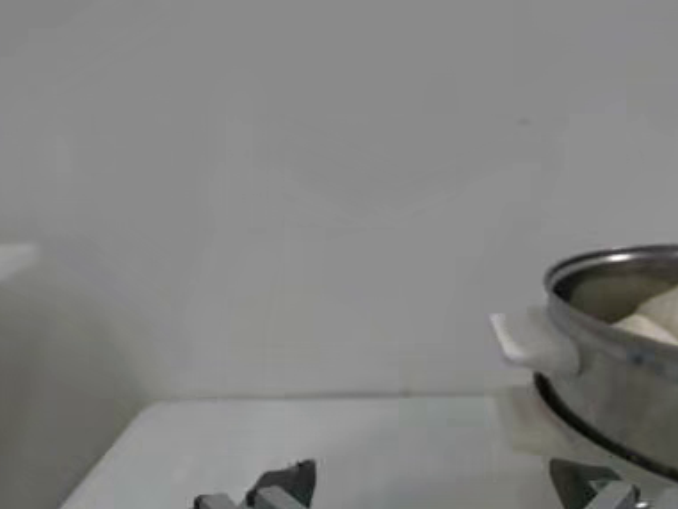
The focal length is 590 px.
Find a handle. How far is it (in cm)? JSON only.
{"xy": [538, 349], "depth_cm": 36.3}
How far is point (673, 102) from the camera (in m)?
0.626
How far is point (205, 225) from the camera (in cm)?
65.8
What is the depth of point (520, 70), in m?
0.612
